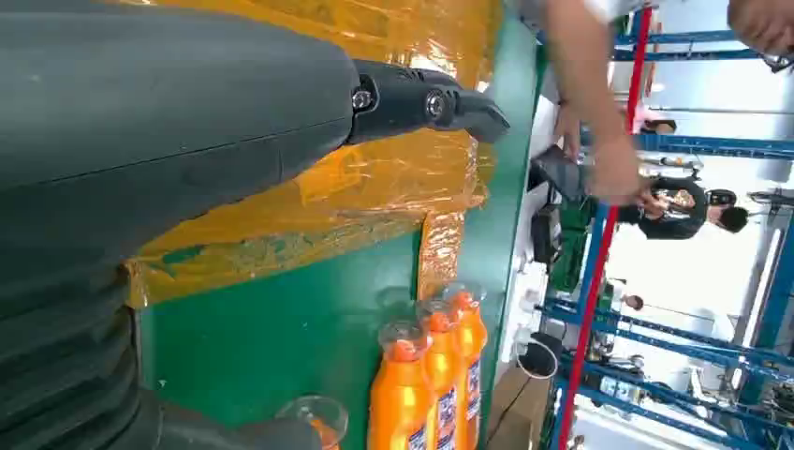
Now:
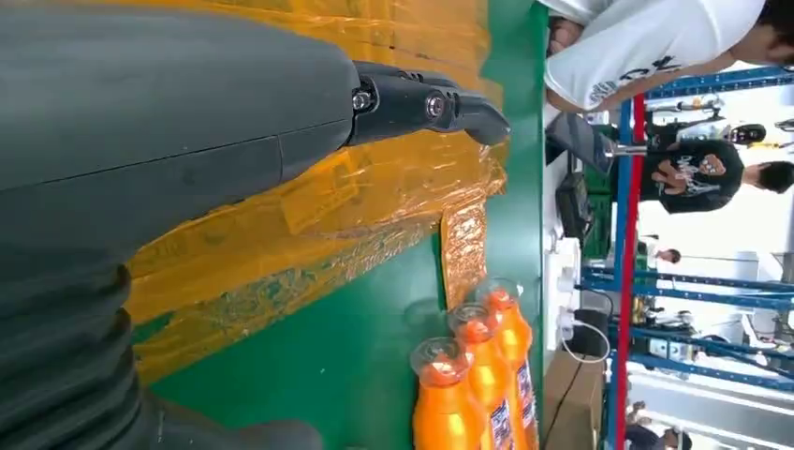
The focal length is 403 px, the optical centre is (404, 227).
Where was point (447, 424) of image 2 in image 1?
[400, 394]
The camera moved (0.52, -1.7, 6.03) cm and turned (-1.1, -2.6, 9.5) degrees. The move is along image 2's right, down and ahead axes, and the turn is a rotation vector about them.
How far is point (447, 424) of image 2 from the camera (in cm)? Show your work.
Match in image 1: (400, 394)
Lens distortion: small
Corrected for the turn = (400, 394) rotated by (1.1, 2.6, -9.5) degrees = (445, 382)
Shift in y = 382 - 424 = -42 px
Pixels from centre = 382 - 227 = 155 px
Depth = (focal length * move down - pixels from centre * move ahead) / shift = (403 * (-1.7) - 155 * 6.03) / (-42) = (-685.1 - 934.65) / (-42) = -1619.75 / (-42) = 38.6 cm
